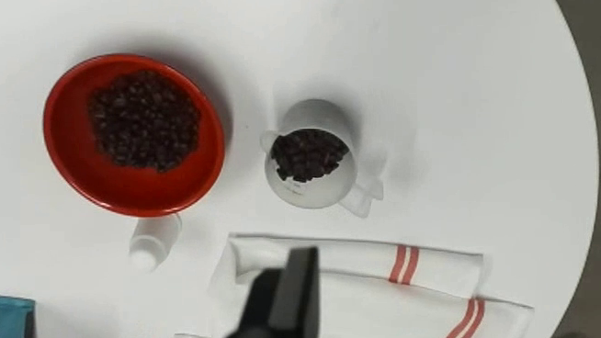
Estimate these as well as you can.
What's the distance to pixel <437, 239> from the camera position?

720 millimeters

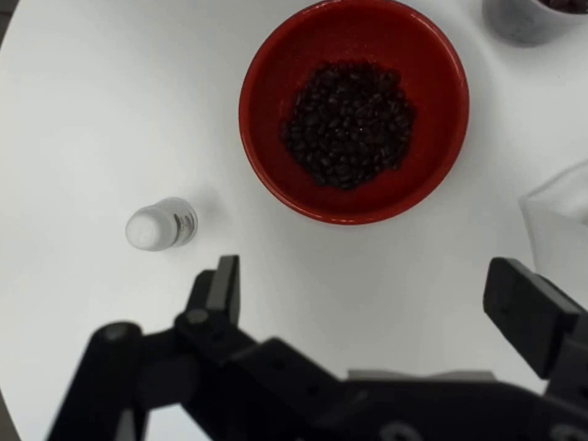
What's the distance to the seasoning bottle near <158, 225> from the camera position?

317 millimeters

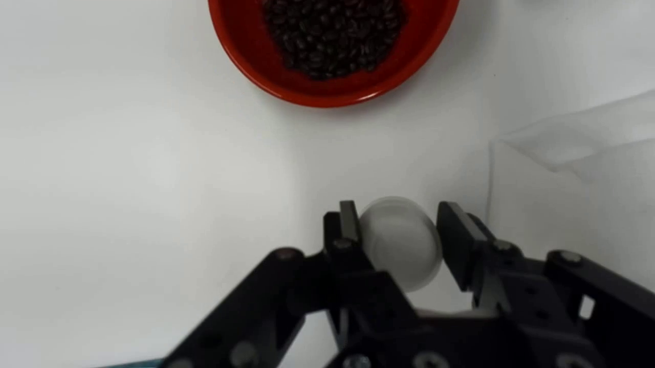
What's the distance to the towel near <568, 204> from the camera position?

234 millimeters

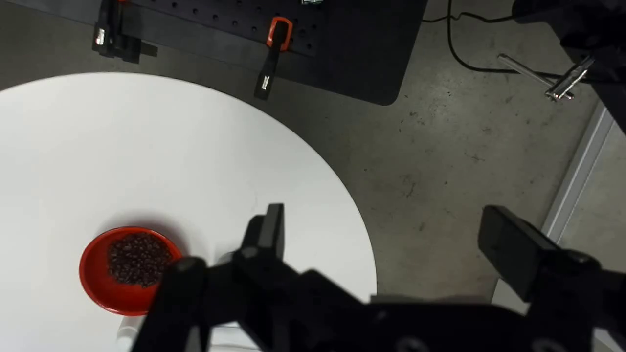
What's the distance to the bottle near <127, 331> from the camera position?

618 millimeters

